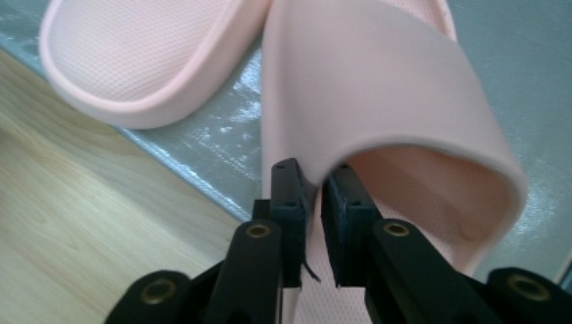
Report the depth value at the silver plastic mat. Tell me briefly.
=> The camera is 7 in from the silver plastic mat.
